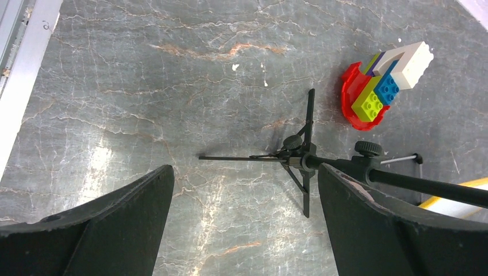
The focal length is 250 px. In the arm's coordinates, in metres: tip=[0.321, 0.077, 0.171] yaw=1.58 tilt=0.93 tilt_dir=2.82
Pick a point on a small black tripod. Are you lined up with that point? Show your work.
Small black tripod: pixel (295, 155)
Spot straight below the gripper: (191, 151)
Offset right in the picture ≈ 0.107 m
Offset up in the picture ≈ -0.003 m
Picture right, in the arm's axes = (cos(yaw), sin(yaw)) = (cos(1.58), sin(1.58)) = (-0.009, 1.000)
Picture up, in the arm's axes = (-sin(yaw), cos(yaw)) = (-1.000, -0.009)
Move = offset right × picture right + offset up × picture up = 0.107 × (-0.009, 1.000) + (-0.003) × (-1.000, -0.009) = (0.002, 0.107) m
New position = tip + move = (0.321, 0.077) + (0.002, 0.107) = (0.323, 0.184) m
Distance to move = √(0.002² + 0.107²) = 0.107 m
Lined up (within 0.02 m)? 0.107 ≥ 0.02, so no
